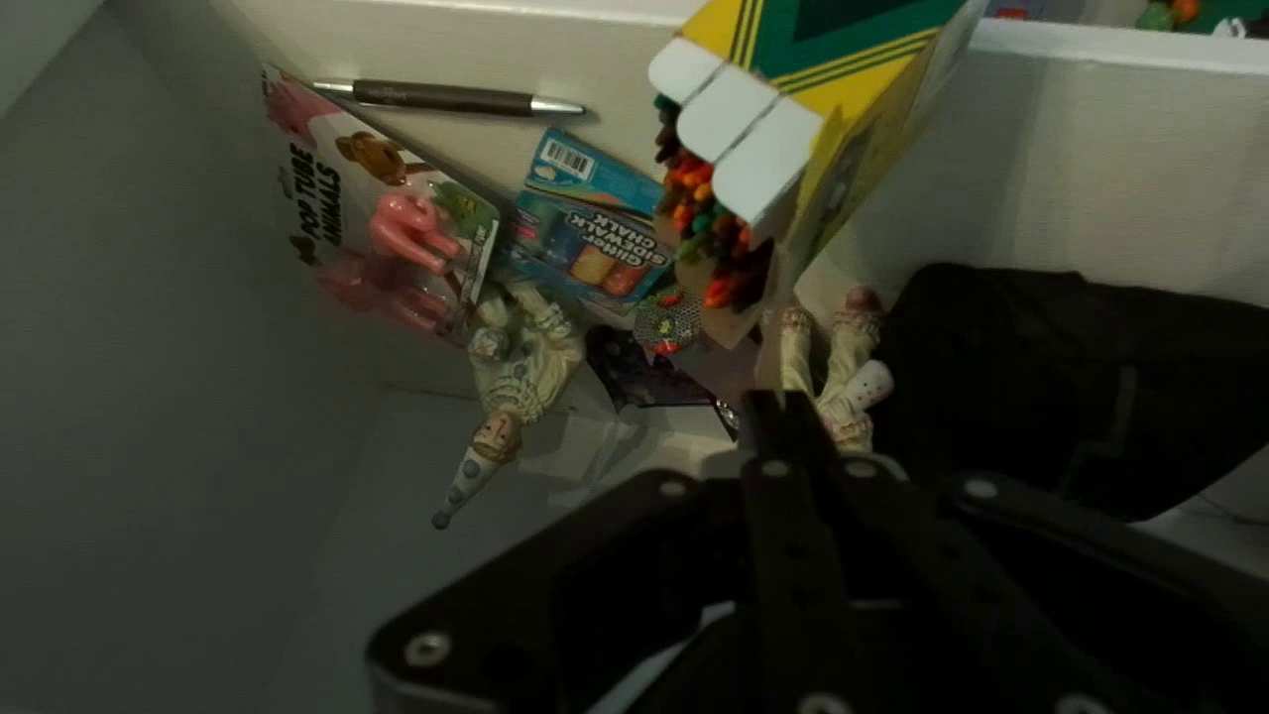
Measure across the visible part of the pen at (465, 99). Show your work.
True span ≈ 13.9 cm
Edges: (312, 86), (585, 110)
Span in pixels = sqrt((585 - 312)^2 + (110 - 86)^2) = 274 px
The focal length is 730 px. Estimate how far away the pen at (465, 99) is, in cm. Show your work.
Distance from the camera = focal length * true span / span in pixels = 730 * 13.9 / 274 = 37.0 cm
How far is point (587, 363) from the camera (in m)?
0.551
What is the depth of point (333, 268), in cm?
45.6
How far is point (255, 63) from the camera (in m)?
0.361
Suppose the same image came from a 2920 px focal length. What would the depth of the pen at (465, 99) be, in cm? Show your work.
Distance from the camera = focal length * true span / span in pixels = 2920 * 13.9 / 274 = 148.1 cm
